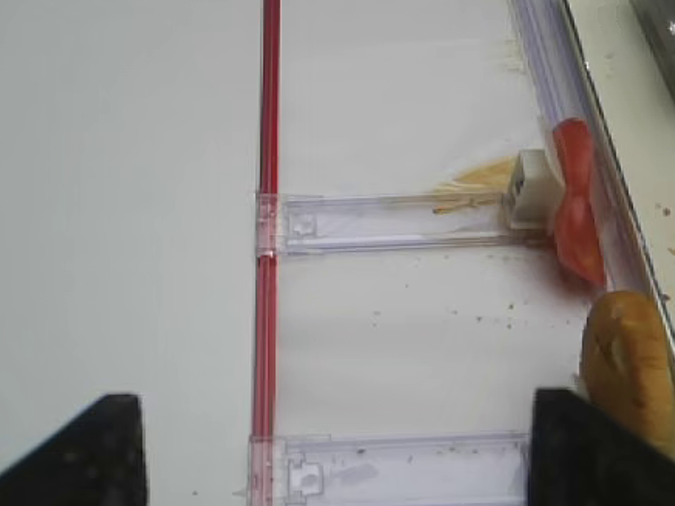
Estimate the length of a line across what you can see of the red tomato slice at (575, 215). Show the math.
Actual span ≈ 7.9 cm
Edges: (567, 119), (581, 275)
Apparent span = √((581 − 567)² + (275 − 119)²) = 157 px
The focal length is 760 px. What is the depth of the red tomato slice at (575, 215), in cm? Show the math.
Distance from the camera = focal length × actual span / apparent span = 760 × 7.9 / 157 = 38.2 cm
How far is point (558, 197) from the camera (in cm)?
36.8
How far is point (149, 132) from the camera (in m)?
0.452
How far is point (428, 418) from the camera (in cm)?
34.7
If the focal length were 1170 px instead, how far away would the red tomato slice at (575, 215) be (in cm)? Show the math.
Distance from the camera = focal length × actual span / apparent span = 1170 × 7.9 / 157 = 58.9 cm
